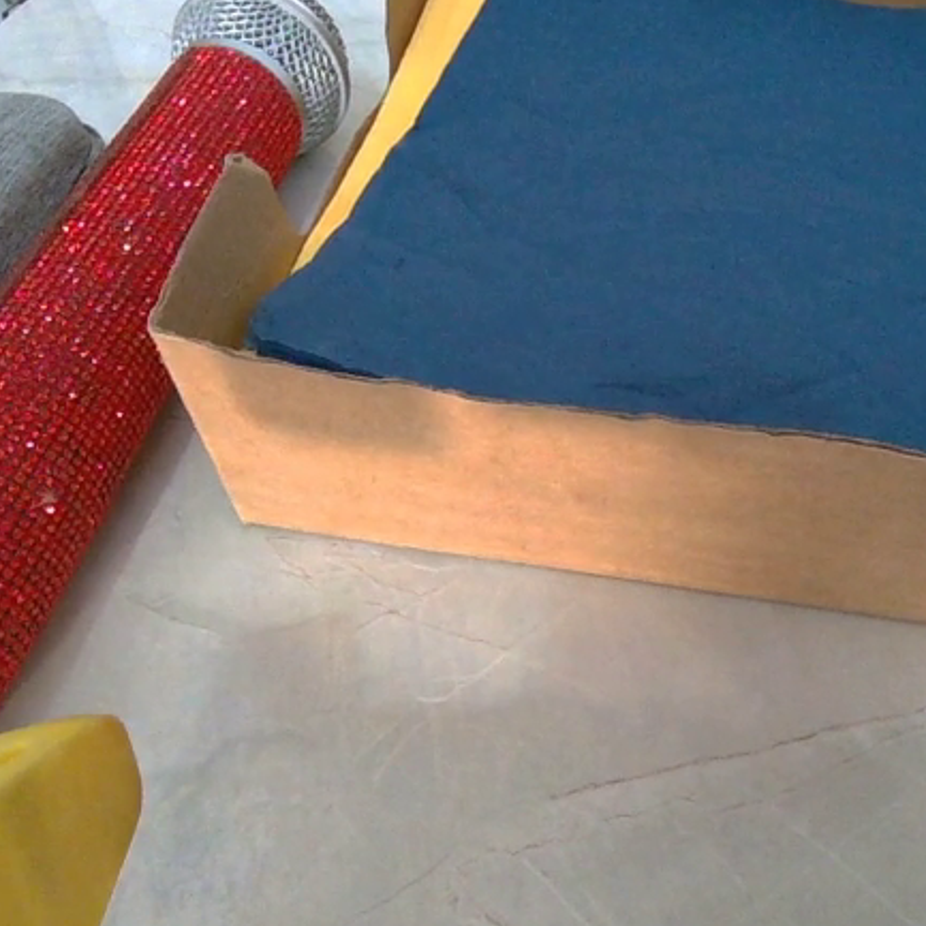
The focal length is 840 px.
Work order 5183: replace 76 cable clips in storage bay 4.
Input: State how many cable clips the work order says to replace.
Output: 76 cable clips.
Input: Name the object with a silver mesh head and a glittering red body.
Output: A microphone.
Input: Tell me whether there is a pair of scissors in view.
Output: No, there are no scissors in view.
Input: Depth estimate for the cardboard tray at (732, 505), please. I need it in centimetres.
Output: I'd estimate 14.4 centimetres.
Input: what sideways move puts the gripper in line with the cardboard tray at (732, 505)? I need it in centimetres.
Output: 3.1 centimetres right to line up with the cardboard tray at (732, 505).
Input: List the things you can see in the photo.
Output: There is a red sparkly microphone, a cardboard box holding dark blue cloth-like material, a rolled grey item, and part of a yellow object on a grey marbled surface.
